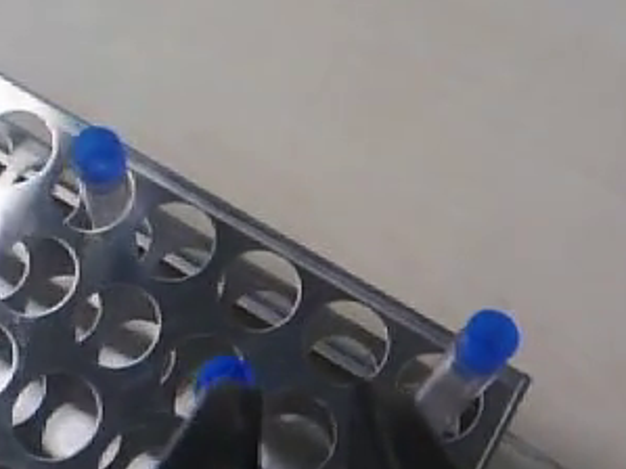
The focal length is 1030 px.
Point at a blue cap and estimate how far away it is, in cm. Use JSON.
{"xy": [488, 340], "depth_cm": 21.9}
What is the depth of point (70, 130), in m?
0.28
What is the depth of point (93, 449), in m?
0.25
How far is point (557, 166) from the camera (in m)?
0.37
